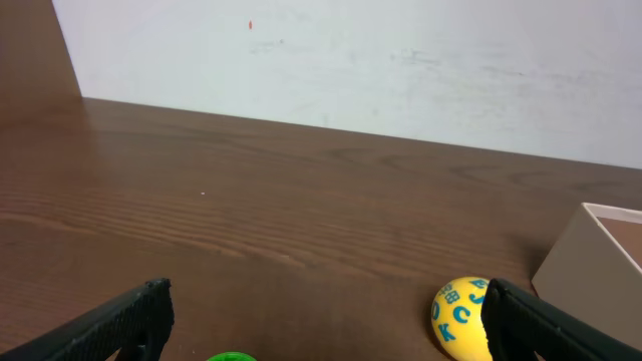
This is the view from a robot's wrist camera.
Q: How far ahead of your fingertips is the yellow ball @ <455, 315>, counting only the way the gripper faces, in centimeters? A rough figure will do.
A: 9 cm
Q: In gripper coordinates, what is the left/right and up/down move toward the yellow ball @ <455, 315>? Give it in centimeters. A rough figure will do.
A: Right by 9 cm and down by 12 cm
